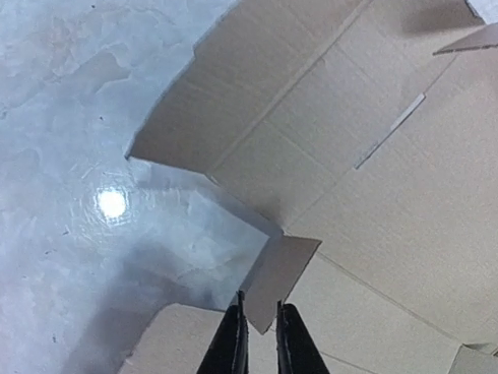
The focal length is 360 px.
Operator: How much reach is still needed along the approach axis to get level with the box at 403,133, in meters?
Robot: Around 0.116 m
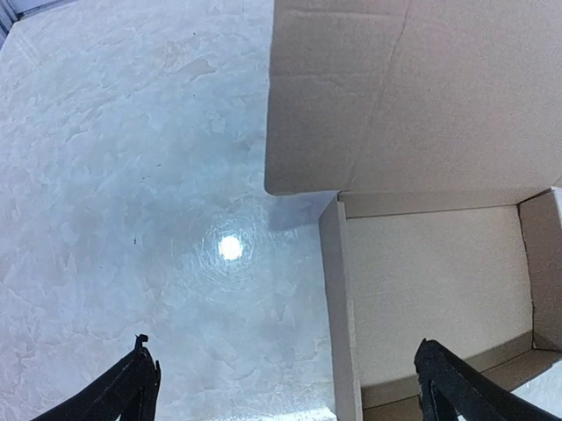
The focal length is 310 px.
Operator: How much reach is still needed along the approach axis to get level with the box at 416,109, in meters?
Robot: Around 0.088 m
